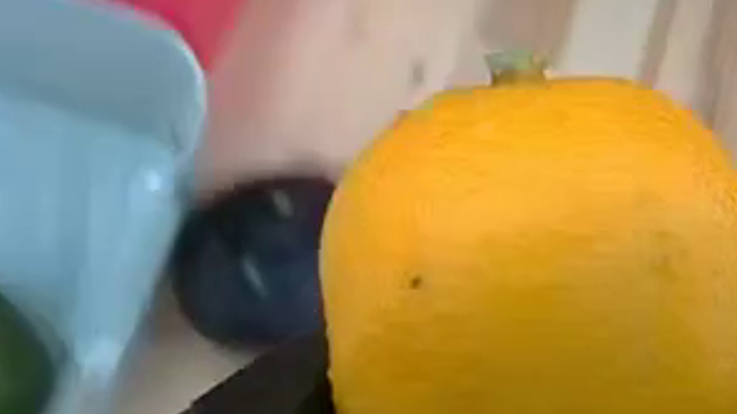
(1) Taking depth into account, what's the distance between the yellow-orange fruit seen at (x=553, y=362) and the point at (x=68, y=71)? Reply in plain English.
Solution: 24.3 centimetres
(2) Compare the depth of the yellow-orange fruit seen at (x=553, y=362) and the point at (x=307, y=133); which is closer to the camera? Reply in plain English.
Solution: The yellow-orange fruit seen at (x=553, y=362) is closer.
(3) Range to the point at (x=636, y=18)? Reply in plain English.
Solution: Around 34.8 centimetres.
